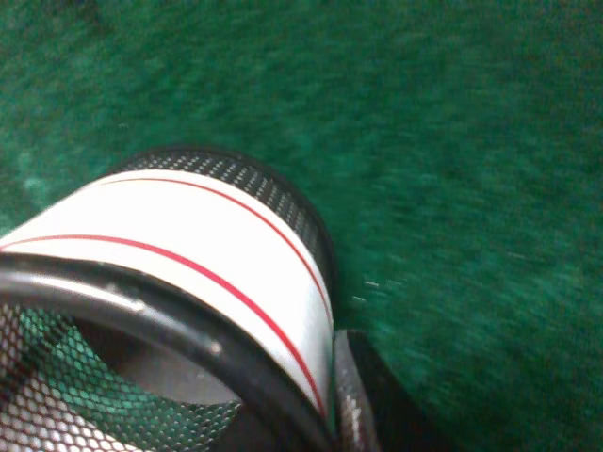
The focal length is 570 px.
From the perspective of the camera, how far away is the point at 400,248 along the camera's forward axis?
0.25 meters

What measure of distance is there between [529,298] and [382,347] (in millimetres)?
68

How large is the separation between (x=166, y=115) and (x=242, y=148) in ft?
0.11

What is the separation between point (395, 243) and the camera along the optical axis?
0.25 meters

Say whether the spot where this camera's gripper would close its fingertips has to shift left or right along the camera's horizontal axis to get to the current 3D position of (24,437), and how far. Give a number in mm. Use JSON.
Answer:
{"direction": "left", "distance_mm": 49}

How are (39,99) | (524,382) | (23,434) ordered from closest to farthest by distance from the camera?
(23,434) < (39,99) < (524,382)

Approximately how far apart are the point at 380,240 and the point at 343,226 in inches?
0.68

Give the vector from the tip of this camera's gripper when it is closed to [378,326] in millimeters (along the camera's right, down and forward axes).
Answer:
(30, 12, 132)

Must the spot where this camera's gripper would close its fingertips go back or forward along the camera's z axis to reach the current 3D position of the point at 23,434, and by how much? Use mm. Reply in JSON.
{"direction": "back", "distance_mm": 28}

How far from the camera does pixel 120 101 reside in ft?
0.77

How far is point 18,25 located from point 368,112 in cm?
14.6

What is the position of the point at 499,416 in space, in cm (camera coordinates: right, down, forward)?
(9.0, 8.4, 25.8)

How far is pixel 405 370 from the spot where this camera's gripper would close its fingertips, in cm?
14.6

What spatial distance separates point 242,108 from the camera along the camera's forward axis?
0.780 ft

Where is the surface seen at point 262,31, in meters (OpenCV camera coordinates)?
(-0.015, -0.081, 0.234)

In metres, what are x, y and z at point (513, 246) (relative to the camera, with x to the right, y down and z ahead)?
(0.093, 0.007, 0.249)

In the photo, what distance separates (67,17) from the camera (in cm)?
23.0

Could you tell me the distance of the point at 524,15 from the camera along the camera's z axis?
23.7cm

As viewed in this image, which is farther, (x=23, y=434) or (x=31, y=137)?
(x=31, y=137)

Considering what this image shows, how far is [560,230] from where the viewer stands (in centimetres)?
24.9

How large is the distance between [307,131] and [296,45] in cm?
3.5

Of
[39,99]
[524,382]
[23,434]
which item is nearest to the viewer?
[23,434]

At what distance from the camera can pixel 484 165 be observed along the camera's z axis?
24.4 cm

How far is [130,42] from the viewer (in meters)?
0.23

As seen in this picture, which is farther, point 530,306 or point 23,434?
point 530,306

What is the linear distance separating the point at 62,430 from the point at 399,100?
0.600 feet
